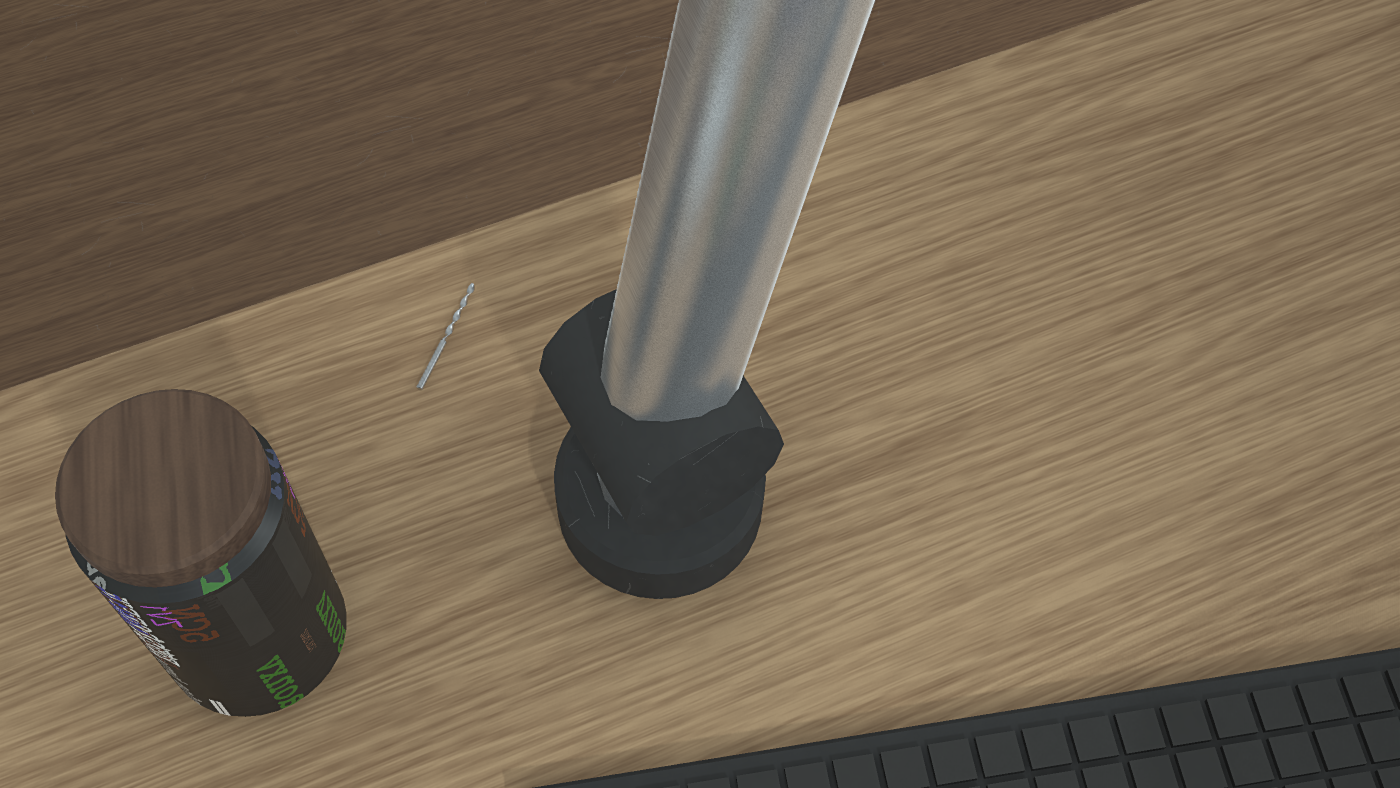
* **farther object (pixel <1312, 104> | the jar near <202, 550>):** pixel <1312, 104>
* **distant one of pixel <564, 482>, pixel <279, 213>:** pixel <279, 213>
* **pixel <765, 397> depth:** 71.1 centimeters
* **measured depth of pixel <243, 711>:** 62.4 centimeters
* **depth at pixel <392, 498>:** 68.3 centimeters
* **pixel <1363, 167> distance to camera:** 78.0 centimeters
